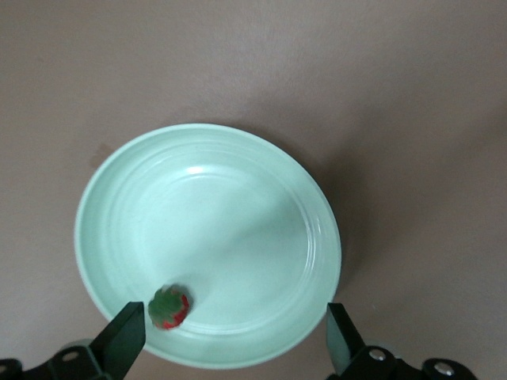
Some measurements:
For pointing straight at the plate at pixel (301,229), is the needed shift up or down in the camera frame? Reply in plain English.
Up.
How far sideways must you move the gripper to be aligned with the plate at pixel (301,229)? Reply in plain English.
4.5 centimetres right to line up with the plate at pixel (301,229).
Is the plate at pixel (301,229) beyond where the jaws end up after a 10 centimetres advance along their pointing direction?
No
